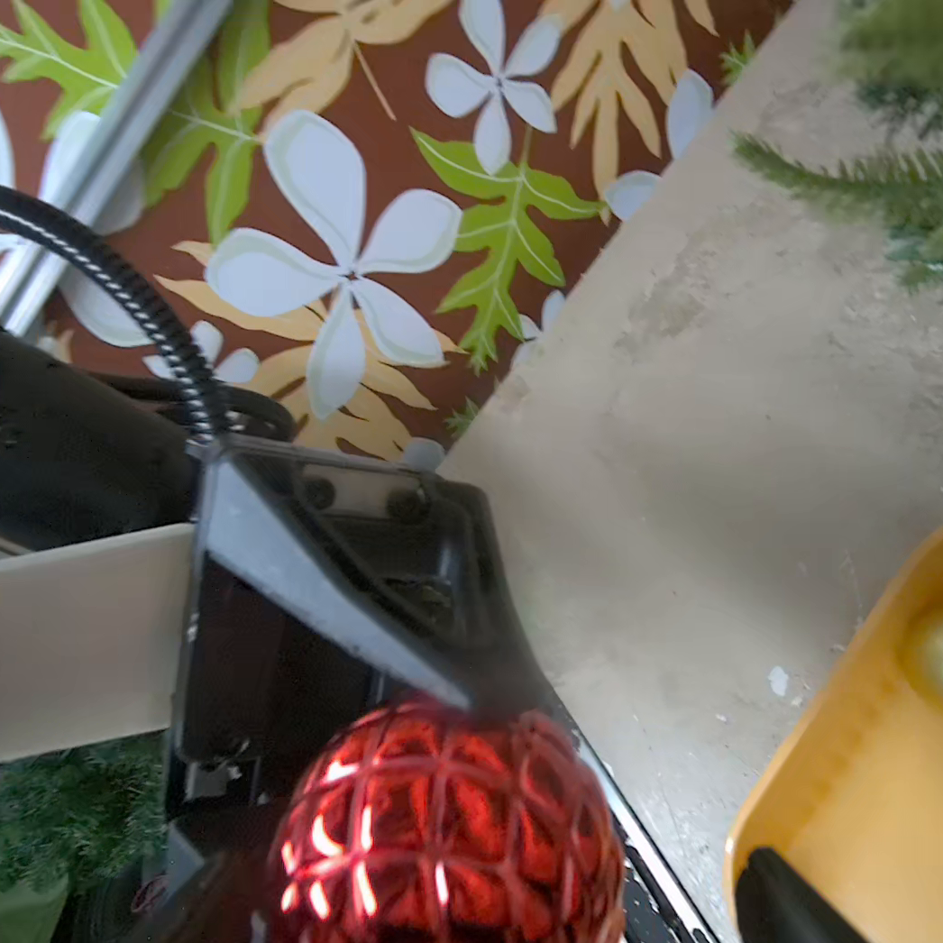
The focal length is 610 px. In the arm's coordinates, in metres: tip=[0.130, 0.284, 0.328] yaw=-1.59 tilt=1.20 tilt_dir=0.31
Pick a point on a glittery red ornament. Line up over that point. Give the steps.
Glittery red ornament: pixel (448, 865)
Going straight down, the gripper lands at: (493, 885)
Offset right in the picture ≈ 0.009 m (measured parallel to the ground, though from here the point appears left of the landing spot)
Offset up in the picture ≈ 0.000 m
Picture right, in the arm's axes = (cos(yaw), sin(yaw)) = (cos(-1.59), sin(-1.59)) = (-0.019, -1.000)
Picture up, in the arm's axes = (-sin(yaw), cos(yaw)) = (1.000, -0.019)
Move = offset right × picture right + offset up × picture up = 0.009 × (-0.019, -1.000) + 0.000 × (1.000, -0.019) = (0.000, -0.009) m
Goal = tip + move = (0.130, 0.284) + (0.000, -0.009) = (0.130, 0.275) m
Distance to move = √(0.000² + (-0.009)²) = 0.009 m
Lined up before moving (within 0.02 m)? 0.009 < 0.02, so yes
